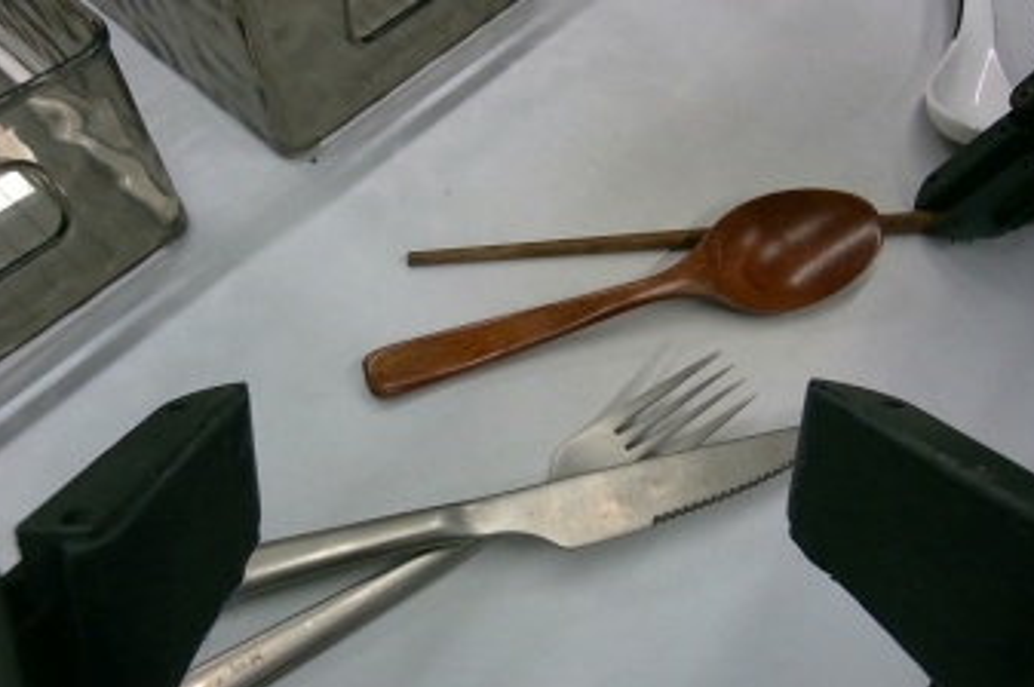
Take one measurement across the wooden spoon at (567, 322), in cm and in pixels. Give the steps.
Actual span ≈ 18.2 cm
Opposite edges: (370, 389), (879, 219)
Apparent span = √((879 - 370)² + (389 - 219)²) = 537 px
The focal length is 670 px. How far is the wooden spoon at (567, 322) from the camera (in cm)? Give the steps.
Distance from the camera = focal length · actual span / apparent span = 670 · 18.2 / 537 = 22.7 cm
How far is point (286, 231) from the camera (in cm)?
23.4
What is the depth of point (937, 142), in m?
0.27
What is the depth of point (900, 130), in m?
0.27
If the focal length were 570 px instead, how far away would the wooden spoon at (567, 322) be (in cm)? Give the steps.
Distance from the camera = focal length · actual span / apparent span = 570 · 18.2 / 537 = 19.3 cm
